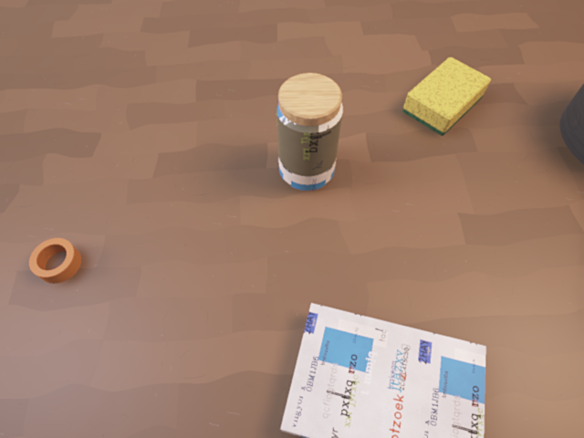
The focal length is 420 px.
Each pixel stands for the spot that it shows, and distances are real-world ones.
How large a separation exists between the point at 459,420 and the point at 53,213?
0.496m

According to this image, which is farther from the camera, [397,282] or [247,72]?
[247,72]

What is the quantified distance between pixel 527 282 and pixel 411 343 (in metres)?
0.165

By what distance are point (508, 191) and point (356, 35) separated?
1.146 ft

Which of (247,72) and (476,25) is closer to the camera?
(247,72)

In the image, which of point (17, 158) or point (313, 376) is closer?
point (313, 376)

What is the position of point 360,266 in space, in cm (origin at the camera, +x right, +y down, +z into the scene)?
(7.8, 5.4, 47.0)

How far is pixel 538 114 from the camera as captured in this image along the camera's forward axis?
0.587 m

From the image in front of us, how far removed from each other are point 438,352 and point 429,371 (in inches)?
0.82

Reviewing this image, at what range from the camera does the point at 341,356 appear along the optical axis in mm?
393

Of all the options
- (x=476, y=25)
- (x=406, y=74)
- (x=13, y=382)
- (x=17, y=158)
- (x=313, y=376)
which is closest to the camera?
(x=313, y=376)

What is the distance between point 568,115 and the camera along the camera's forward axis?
1.831ft

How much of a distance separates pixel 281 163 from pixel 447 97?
0.812 feet

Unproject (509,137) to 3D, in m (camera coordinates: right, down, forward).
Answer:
(0.296, -0.111, 0.566)

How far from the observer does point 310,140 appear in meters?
0.436

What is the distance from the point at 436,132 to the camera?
0.569m

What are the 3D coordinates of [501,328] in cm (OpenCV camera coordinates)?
(21.9, 11.4, 43.4)

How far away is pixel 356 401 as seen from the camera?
0.373 meters

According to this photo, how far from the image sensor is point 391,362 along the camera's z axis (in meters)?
0.390

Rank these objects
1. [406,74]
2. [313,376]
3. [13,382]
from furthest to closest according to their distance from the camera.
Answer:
[406,74], [13,382], [313,376]

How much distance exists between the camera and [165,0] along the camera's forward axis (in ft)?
2.385

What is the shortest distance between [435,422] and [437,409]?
1.1 cm

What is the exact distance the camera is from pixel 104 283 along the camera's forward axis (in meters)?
0.461
